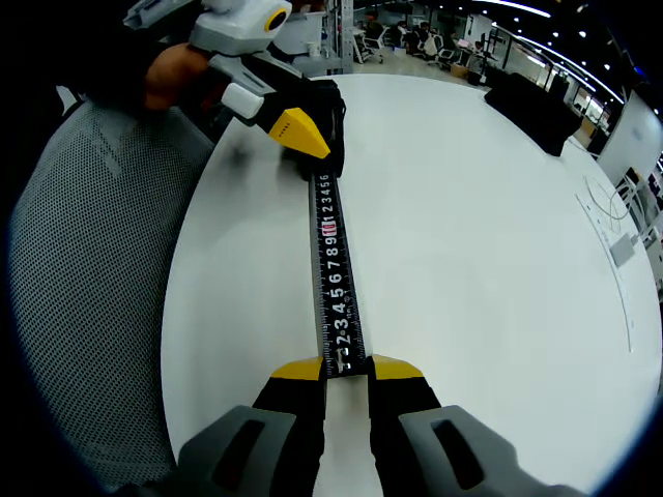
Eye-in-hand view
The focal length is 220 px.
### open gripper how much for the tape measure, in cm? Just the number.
2.3

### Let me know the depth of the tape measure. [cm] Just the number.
12.6

